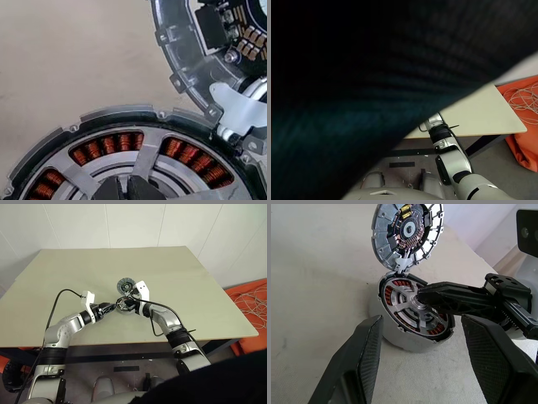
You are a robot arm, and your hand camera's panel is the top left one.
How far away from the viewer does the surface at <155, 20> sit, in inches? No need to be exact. 5 in
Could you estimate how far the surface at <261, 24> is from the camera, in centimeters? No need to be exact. 11 cm
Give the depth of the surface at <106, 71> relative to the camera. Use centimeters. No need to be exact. 21 cm
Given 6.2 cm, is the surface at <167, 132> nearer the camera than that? no
